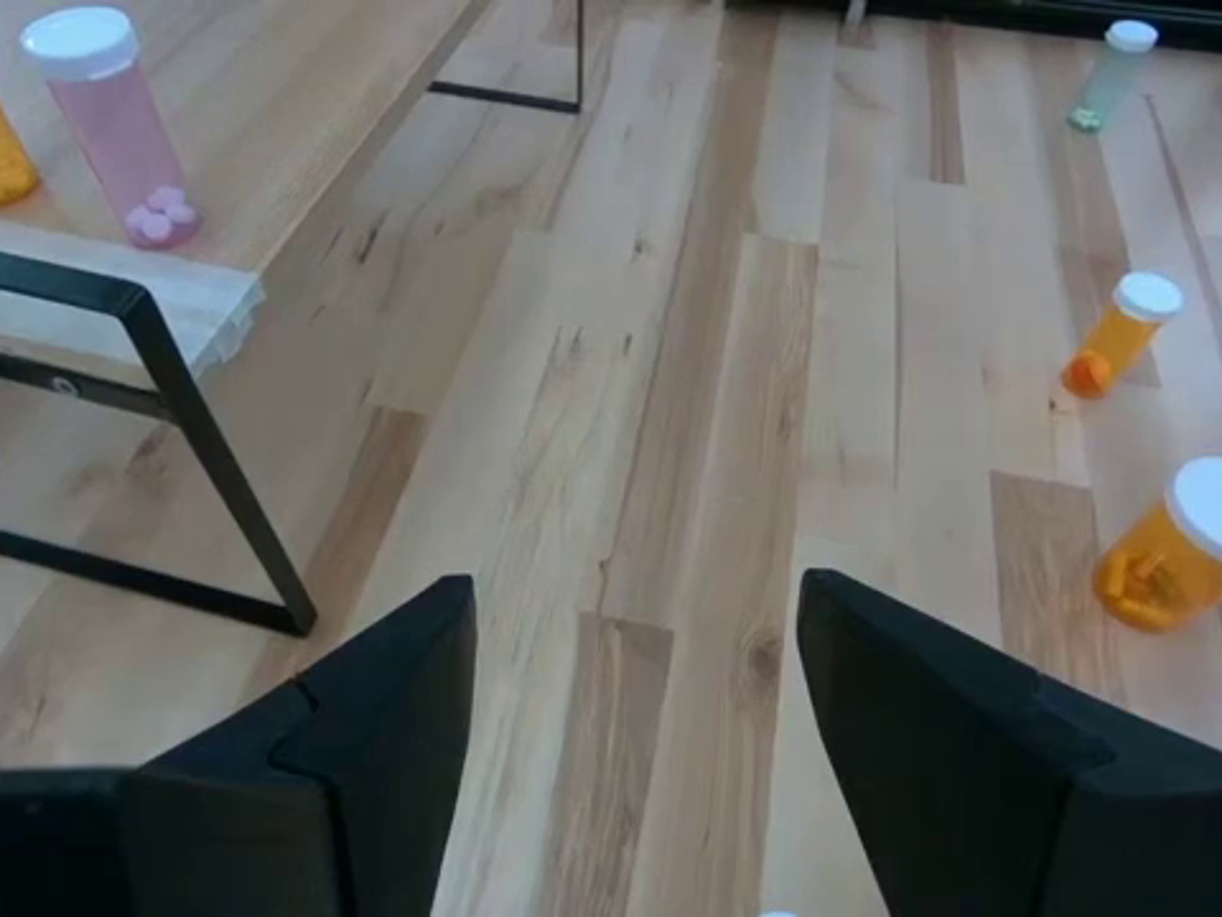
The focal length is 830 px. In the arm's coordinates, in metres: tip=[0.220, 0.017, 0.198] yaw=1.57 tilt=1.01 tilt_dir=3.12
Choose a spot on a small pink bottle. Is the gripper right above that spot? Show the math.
Small pink bottle: pixel (80, 42)
Where the gripper would land: (575, 911)
Error right in the picture ~ -0.132 m
Error up in the picture ~ 0.161 m
Picture right, in the arm's axes = (cos(yaw), sin(yaw)) = (cos(1.57), sin(1.57)) = (0.001, 1.000)
Picture up, in the arm's axes = (-sin(yaw), cos(yaw)) = (-1.000, 0.001)
Move = error right * picture right + error up * picture up = -0.132 * (0.001, 1.000) + 0.161 * (-1.000, 0.001) = (-0.161, -0.132) m
Target = tip + move = (0.220, 0.017) + (-0.161, -0.132) = (0.059, -0.115) m
Distance to move = sqrt((-0.161)**2 + (-0.132)**2) = 0.208 m
Lined up (within 0.02 m)? 0.208 >= 0.02, so no
